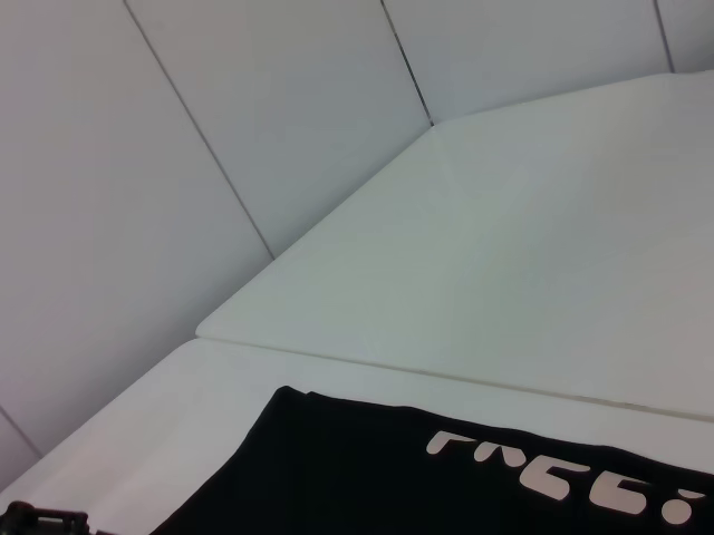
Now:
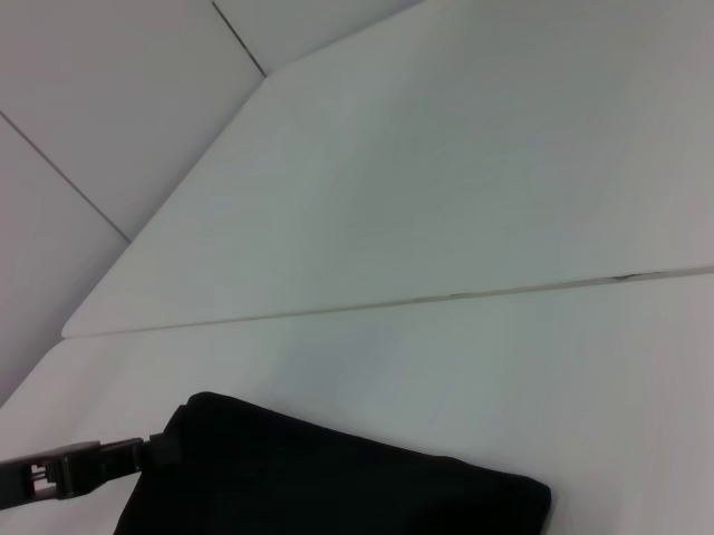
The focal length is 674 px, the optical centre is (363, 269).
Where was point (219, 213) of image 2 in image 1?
[367, 250]
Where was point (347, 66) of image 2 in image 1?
[521, 130]
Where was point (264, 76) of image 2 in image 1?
[431, 124]
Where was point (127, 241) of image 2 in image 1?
[271, 257]
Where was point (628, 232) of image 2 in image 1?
out of view
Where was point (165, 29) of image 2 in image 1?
[350, 64]
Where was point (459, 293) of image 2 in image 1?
[633, 403]
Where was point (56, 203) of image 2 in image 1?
[217, 208]
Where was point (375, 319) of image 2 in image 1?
[530, 406]
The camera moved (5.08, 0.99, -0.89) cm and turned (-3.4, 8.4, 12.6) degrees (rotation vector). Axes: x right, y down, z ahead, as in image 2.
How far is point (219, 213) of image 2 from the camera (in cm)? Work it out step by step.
Match in image 1: (367, 250)
Lens distortion: small
With the camera's turn undone = (367, 250) rotated by (3.4, -8.4, -12.6) degrees = (259, 220)
Parallax in x = 259 - 219 = 40 px
Pixels from centre = 259 - 363 = -104 px
Depth = (focal length × move right - pixels from centre × move ahead) / parallax = (674 × 5.08 - (-104) × (-0.89)) / 40 = (3423.92 - 92.56) / 40 = 3331.36 / 40 = 83.3 cm
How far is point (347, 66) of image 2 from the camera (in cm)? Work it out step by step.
Match in image 1: (521, 130)
Lens distortion: small
With the camera's turn undone = (521, 130) rotated by (3.4, -8.4, -12.6) degrees = (384, 71)
Parallax in x = 384 - 347 = 37 px
Pixels from centre = 384 - 363 = 21 px
Depth = (focal length × move right - pixels from centre × move ahead) / parallax = (674 × 5.08 - 21 × (-0.89)) / 37 = (3423.92 - (-18.69)) / 37 = 3442.61 / 37 = 93.0 cm
